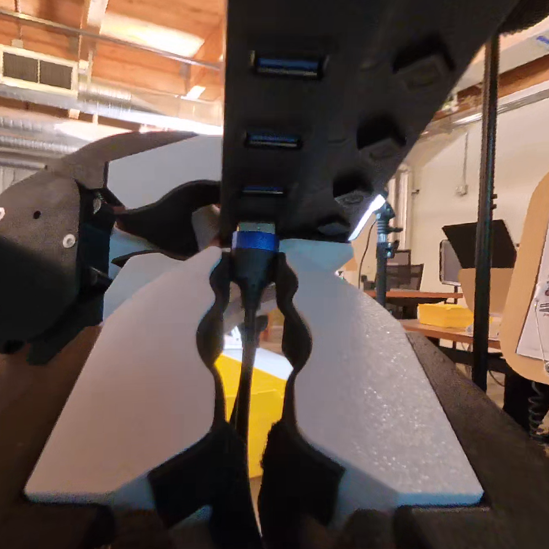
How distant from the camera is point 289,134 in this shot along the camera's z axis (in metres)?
0.103

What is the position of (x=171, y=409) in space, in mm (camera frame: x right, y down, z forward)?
(-18, 23, 75)

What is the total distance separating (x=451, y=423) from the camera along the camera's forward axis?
7.6cm

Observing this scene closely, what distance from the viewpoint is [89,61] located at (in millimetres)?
4314

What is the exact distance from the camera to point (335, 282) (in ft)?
0.366

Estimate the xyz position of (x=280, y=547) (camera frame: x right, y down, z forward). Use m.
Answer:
(0.002, 0.196, 0.316)

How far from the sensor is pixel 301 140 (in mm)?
105

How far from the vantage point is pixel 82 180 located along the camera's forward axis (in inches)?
7.12

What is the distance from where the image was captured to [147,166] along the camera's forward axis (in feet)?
0.570

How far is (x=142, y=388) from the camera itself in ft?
0.258

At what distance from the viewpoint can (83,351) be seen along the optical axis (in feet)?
0.282
